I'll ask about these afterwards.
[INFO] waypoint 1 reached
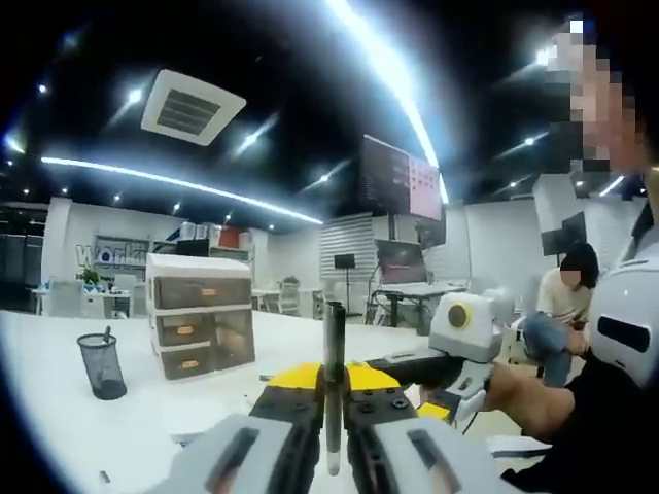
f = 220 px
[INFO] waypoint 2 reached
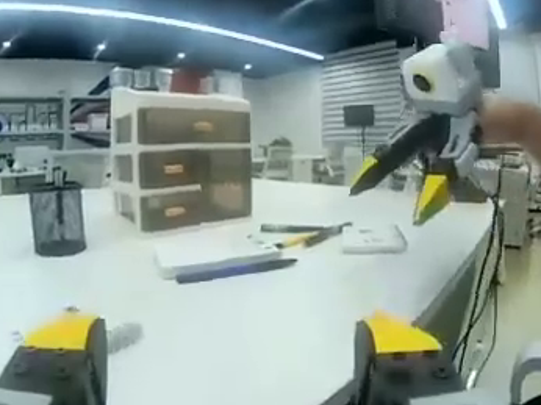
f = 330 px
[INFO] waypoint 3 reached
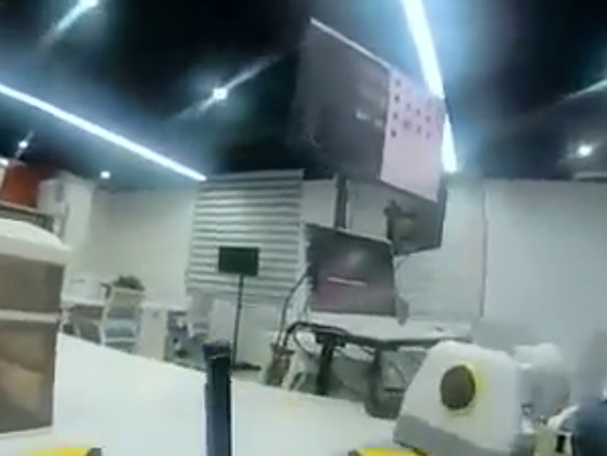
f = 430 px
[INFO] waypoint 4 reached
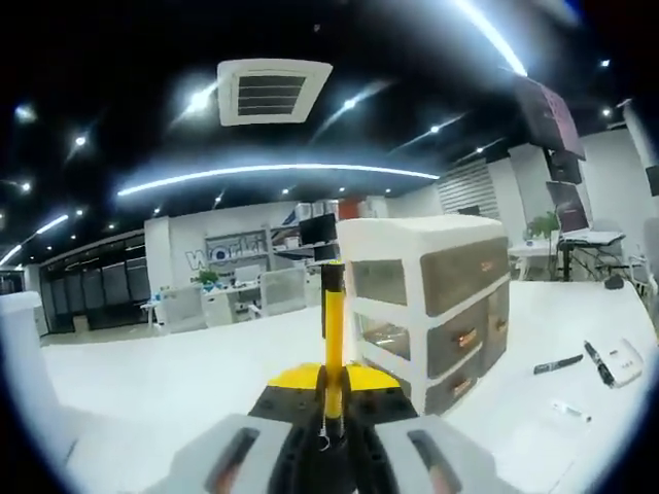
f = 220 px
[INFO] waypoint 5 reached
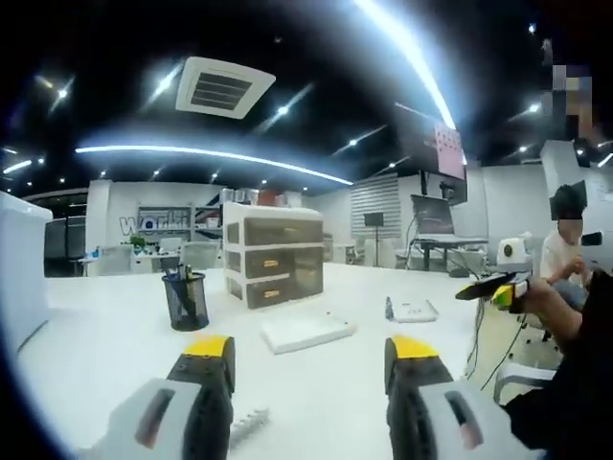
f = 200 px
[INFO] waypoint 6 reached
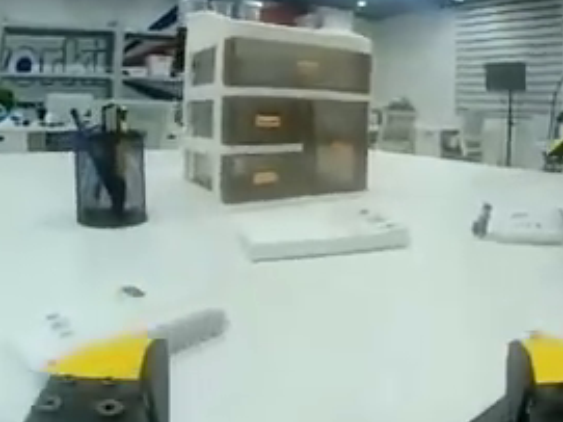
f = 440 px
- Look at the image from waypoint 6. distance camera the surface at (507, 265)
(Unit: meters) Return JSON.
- {"value_m": 0.33}
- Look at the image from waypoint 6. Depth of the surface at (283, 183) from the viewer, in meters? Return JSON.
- {"value_m": 0.55}
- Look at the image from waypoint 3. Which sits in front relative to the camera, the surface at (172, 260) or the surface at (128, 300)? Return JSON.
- {"value": "surface at (128, 300)"}
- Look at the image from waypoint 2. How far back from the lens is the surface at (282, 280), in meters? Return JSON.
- {"value_m": 0.34}
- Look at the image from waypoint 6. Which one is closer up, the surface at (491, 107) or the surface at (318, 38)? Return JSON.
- {"value": "surface at (318, 38)"}
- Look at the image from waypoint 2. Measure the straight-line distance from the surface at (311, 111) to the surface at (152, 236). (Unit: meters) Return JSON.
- {"value_m": 5.59}
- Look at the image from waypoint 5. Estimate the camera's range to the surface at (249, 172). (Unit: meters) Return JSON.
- {"value_m": 4.82}
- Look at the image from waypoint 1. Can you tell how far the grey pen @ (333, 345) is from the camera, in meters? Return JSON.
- {"value_m": 0.10}
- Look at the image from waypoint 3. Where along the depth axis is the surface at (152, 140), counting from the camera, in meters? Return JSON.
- {"value_m": 4.78}
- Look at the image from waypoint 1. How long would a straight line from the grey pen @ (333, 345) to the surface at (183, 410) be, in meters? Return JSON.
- {"value_m": 0.29}
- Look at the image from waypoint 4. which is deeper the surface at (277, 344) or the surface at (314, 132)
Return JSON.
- {"value": "surface at (314, 132)"}
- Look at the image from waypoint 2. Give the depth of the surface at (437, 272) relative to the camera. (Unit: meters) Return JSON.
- {"value_m": 0.34}
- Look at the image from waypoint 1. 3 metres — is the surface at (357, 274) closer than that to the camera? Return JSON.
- {"value": false}
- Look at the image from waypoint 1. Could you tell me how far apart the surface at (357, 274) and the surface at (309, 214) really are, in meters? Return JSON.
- {"value_m": 1.96}
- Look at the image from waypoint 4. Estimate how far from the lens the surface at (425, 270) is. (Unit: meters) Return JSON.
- {"value_m": 0.17}
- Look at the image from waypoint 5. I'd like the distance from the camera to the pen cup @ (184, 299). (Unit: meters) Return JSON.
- {"value_m": 0.29}
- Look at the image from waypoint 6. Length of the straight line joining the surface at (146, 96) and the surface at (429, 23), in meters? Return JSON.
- {"value_m": 3.87}
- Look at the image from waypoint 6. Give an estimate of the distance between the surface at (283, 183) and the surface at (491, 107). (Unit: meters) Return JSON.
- {"value_m": 5.21}
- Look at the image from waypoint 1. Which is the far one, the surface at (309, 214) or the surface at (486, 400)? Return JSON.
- {"value": "surface at (309, 214)"}
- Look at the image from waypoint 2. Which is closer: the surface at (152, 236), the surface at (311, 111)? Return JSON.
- {"value": "surface at (152, 236)"}
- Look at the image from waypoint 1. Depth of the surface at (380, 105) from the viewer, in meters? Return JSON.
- {"value_m": 1.98}
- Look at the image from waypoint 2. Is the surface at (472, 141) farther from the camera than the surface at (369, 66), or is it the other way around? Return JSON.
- {"value": "surface at (369, 66)"}
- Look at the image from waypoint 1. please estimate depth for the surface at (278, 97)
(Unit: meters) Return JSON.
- {"value_m": 1.79}
